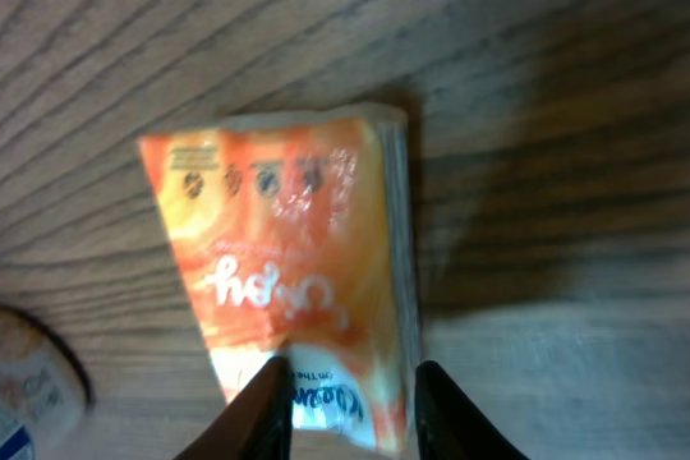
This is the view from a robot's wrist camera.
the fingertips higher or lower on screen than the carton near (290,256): lower
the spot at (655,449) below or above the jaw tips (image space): below
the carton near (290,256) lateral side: left
